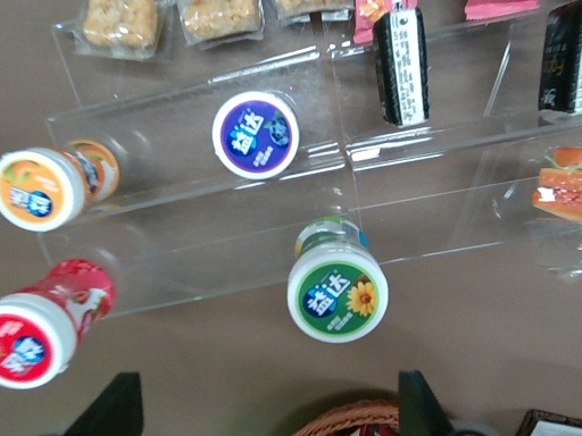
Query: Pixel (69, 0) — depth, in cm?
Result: 42.0 cm from the camera.
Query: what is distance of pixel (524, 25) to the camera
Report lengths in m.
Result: It's about 0.407 m away.
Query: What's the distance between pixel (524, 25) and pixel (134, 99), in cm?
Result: That's roughly 38.2 cm.
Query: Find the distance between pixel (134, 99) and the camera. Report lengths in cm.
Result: About 44.0 cm.
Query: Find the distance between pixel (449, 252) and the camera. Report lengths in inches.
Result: 18.5 in, roughly.
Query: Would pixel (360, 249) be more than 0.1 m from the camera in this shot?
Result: yep
